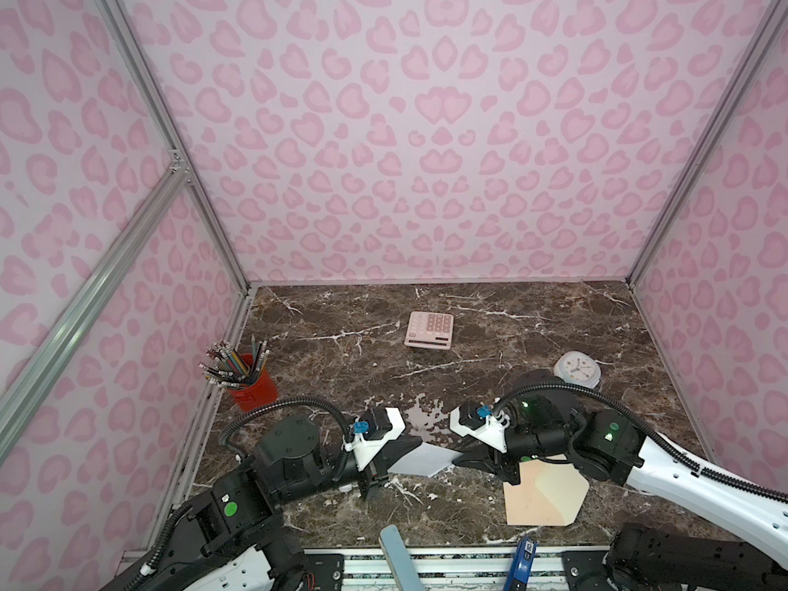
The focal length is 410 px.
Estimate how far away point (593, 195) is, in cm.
105.5
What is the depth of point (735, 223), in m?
0.89
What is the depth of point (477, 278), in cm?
127.4
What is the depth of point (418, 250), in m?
1.18
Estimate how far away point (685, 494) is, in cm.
46.7
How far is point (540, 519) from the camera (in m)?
0.81
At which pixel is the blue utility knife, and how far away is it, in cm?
(514, 590), 72.0 cm
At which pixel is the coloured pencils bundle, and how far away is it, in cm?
(224, 366), 86.4 cm
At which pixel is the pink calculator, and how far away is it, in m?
(428, 330), 1.093 m
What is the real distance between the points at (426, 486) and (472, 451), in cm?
27.4
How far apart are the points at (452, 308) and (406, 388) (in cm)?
28.9
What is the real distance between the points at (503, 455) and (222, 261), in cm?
95.1
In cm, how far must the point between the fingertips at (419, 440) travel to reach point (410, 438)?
2.3
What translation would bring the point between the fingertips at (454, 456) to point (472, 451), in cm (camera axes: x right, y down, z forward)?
2.4, -2.3, -4.6
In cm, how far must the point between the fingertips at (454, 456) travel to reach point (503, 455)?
10.6
